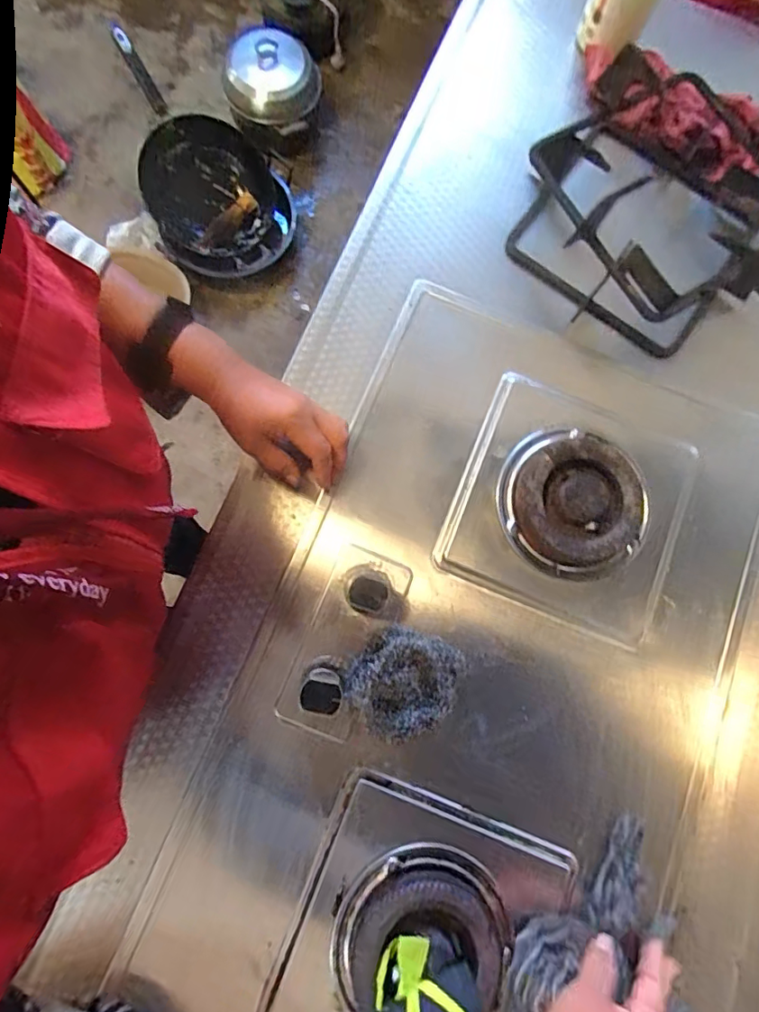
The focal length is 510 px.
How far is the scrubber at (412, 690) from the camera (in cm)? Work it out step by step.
Opposite edges: (343, 671), (465, 671)
Actual size ~ 10.4 cm
Apparent size = 465 - 343 = 122 px
Depth = focal length * actual size / apparent size = 510 * 10.4 / 122 = 43.5 cm
